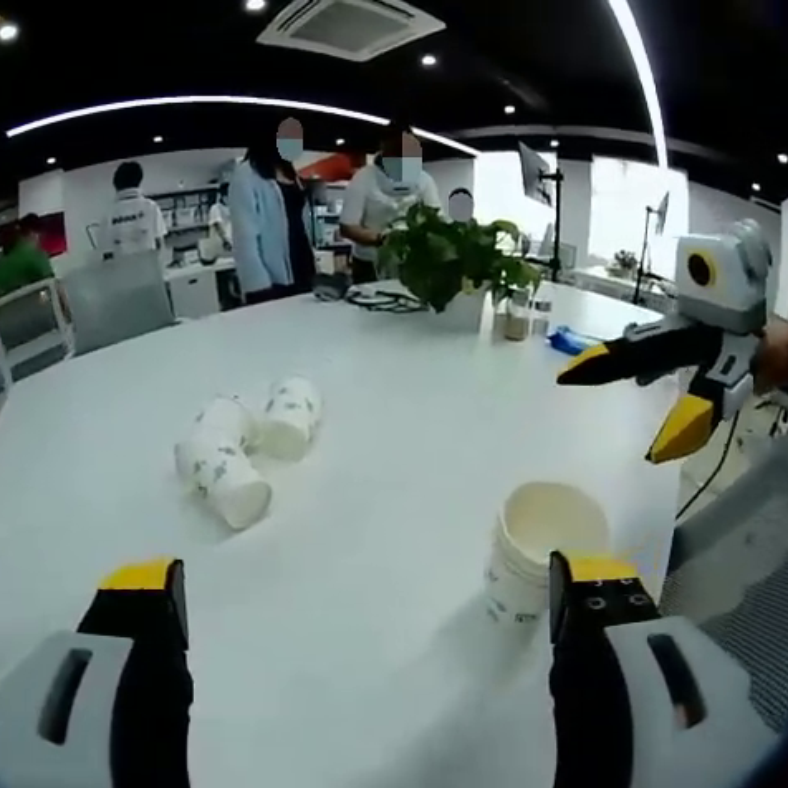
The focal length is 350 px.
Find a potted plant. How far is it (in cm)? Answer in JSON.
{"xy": [446, 260], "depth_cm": 68.8}
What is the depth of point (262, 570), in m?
0.256
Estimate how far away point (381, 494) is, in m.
0.342
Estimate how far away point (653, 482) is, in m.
0.318
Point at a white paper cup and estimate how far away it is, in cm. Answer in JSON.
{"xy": [287, 429], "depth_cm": 37.6}
